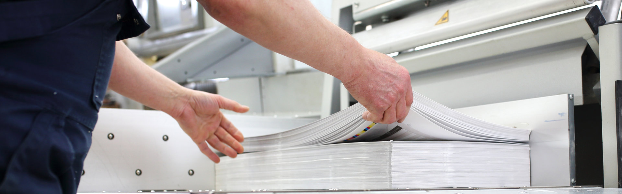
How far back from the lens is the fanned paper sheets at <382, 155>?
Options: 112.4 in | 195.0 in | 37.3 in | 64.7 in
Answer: 37.3 in
